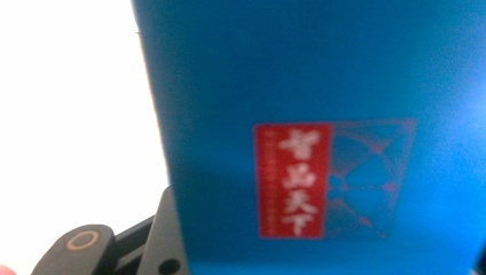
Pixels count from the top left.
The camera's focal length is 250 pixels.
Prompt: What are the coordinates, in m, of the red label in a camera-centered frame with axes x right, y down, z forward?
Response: [0.010, 0.002, 0.048]

